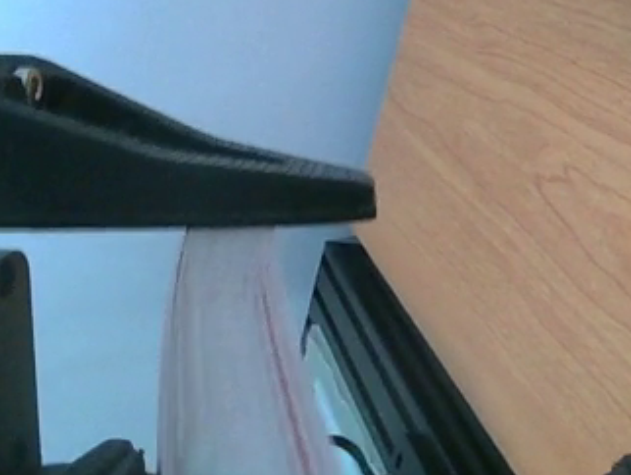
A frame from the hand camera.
Query: For the point at column 575, row 313 and the point at column 79, row 16, which is farther from the camera?
Result: point at column 79, row 16
Query: What distance is the point at column 390, row 244 from the camera at (cm)? Digits only.
Result: 48.0
Query: So how far away from us is the point at column 467, row 236 in this picture (cm)? Digits only.
Result: 39.3
Query: The point at column 193, row 450 — depth (cm)? Digits only.
Result: 7.3
Query: Does the point at column 502, row 287 appear closer to the camera than the point at column 604, row 48 in this picture? Answer yes or no.
Result: no
Query: Could you work out the distance between the point at column 502, row 287 and the point at column 390, row 244 (cm)? Digits only.
Result: 13.0
